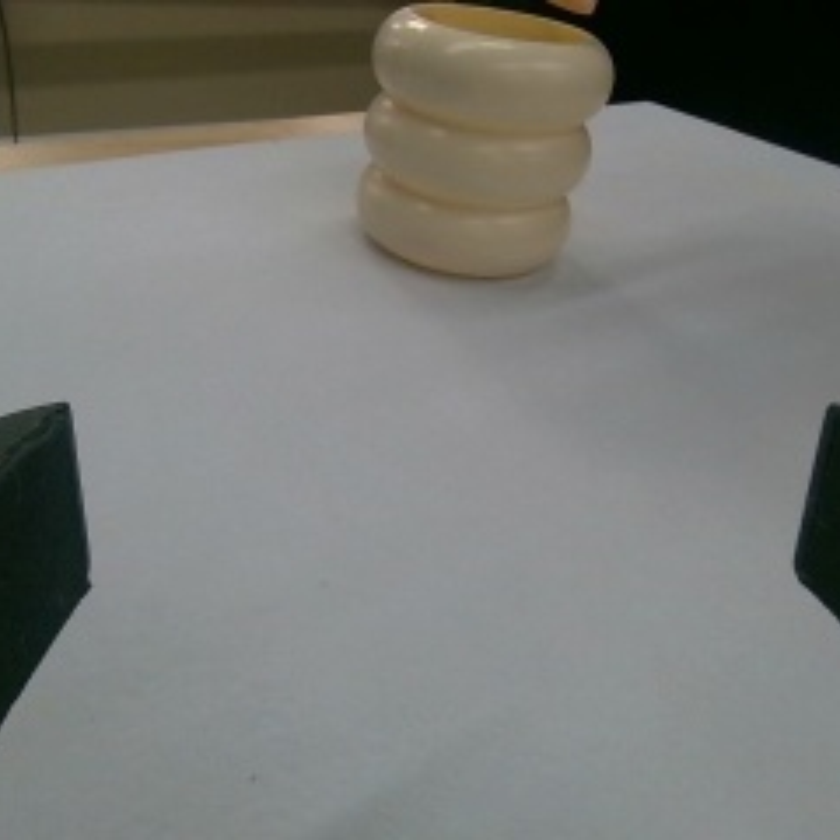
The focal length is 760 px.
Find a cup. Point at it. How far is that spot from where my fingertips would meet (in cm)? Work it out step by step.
Where the fingertips would meet: pixel (428, 434), depth ~ 11.2 cm
Cup: pixel (488, 141), depth ~ 31.1 cm
Ahead = object depth - fingertip depth = 31.1 - 11.2 = 19.9 cm
Right of the fingertips ~ 4.2 cm
Down from the fingertips ~ -11.6 cm
Straight-line distance = sqrt(ahead**2 + right**2 + down**2) = sqrt(19.9**2 + 4.2**2 + (-11.6)**2) = 23.4 cm
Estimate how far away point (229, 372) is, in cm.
26.6
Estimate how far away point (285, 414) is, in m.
0.250
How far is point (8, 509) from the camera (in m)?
0.075
